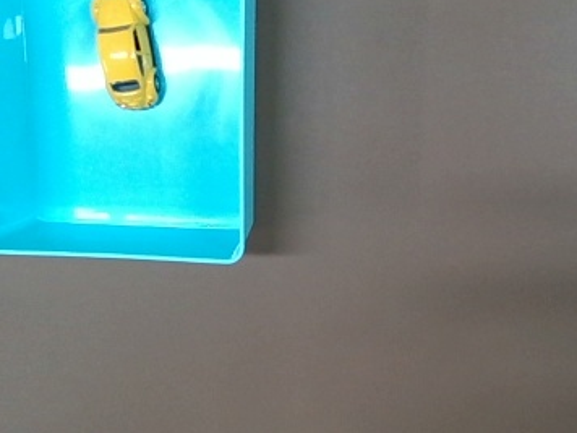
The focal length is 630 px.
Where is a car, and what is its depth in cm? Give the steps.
Position in the image: (120, 10)
Edges: (99, 55), (151, 45)
Size in pixels = sqrt((151 - 99)^2 + (55 - 45)^2) = 53 px
Real size: about 4.7 cm
Depth = focal length * real size / size in pixels = 630 * 4.7 / 53 = 55.9 cm
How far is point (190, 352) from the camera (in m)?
0.66
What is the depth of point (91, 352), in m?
0.66
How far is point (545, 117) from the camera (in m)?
0.60
